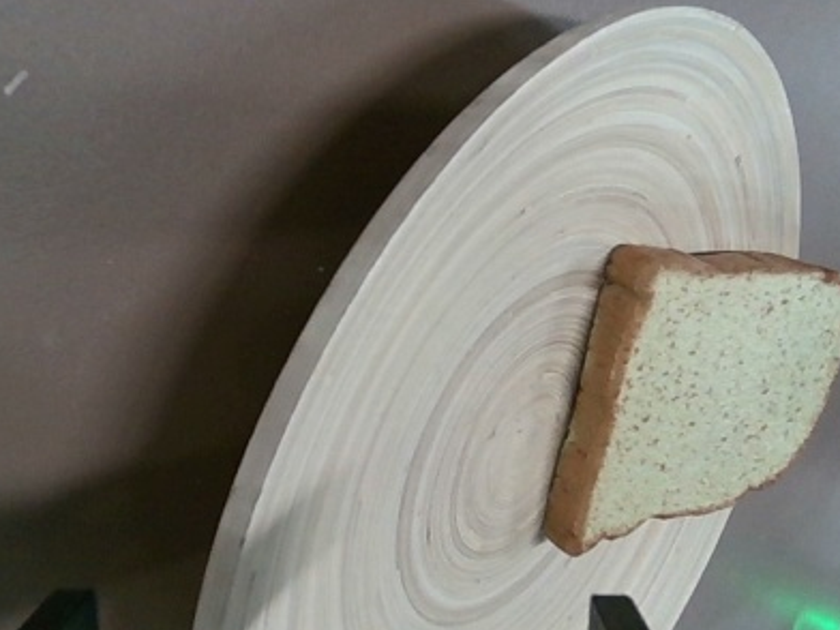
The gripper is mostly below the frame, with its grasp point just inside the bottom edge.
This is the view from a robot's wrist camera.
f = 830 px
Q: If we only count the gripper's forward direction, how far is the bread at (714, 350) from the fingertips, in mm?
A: 146 mm more.
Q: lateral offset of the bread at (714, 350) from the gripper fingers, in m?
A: About 0.127 m right, I think.
